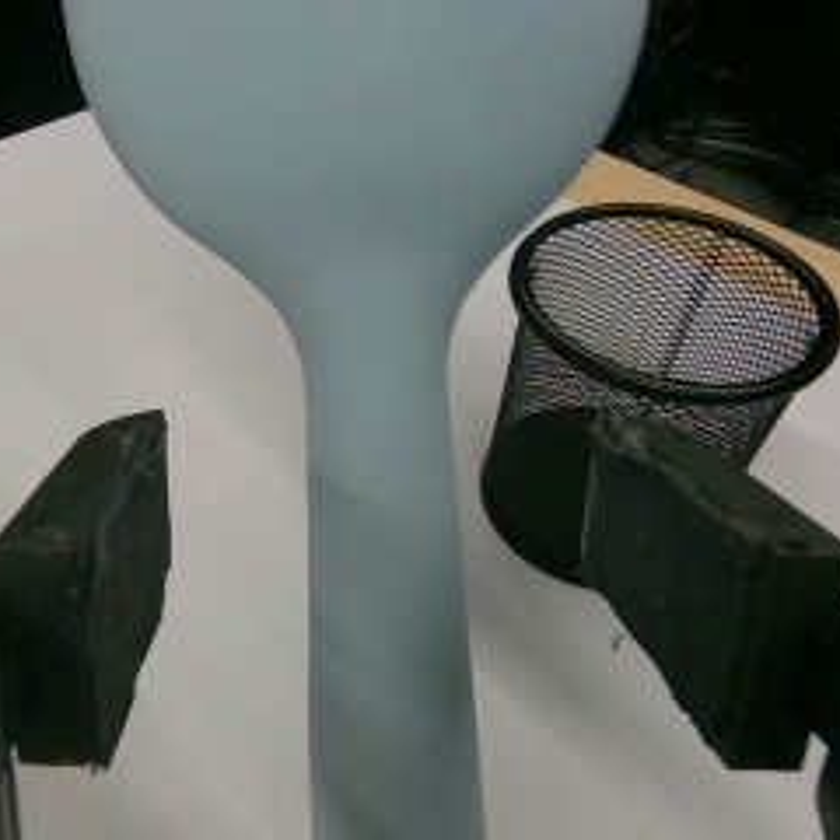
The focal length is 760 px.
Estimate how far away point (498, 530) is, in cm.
27.5
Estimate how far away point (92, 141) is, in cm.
48.9
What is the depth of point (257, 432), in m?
0.313
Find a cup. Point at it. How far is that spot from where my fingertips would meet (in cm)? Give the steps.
Where the fingertips would meet: at (373, 463), depth ≈ 11.2 cm
Cup: at (677, 330), depth ≈ 26.5 cm
Ahead = object depth - fingertip depth = 26.5 - 11.2 = 15.3 cm
Right of the fingertips ≈ 11.8 cm
Down from the fingertips ≈ -3.7 cm
Total distance = sqrt(ahead^2 + right^2 + down^2) = sqrt(15.3^2 + 11.8^2 + (-3.7)^2) = 19.7 cm
